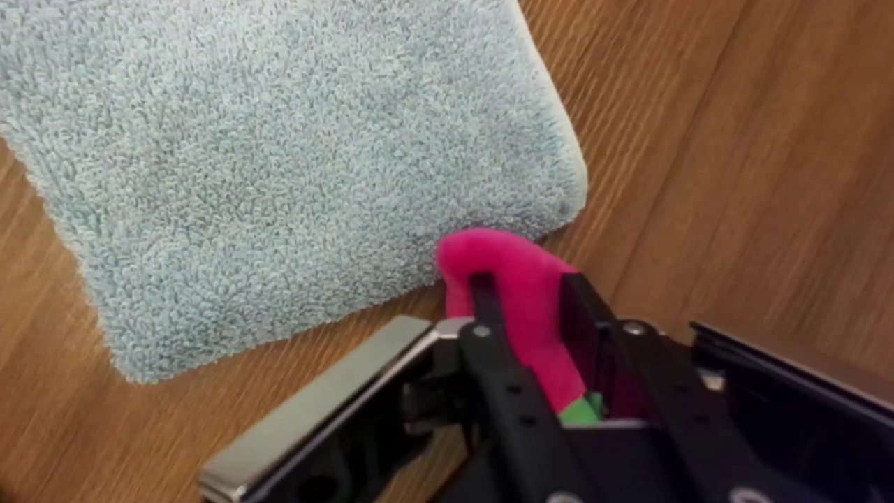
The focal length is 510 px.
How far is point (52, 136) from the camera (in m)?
0.15
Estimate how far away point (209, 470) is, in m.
0.08
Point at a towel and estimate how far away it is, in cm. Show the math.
Pixel: (259, 142)
Opposite edges: (44, 202), (530, 36)
Span in pixels = √((530 − 44)² + (202 − 36)²) = 514 px
True span ≈ 16.6 cm
Distance from the camera = focal length × true span ÷ span in pixels = 510 × 16.6 ÷ 514 = 16.5 cm
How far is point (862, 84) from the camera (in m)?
0.21
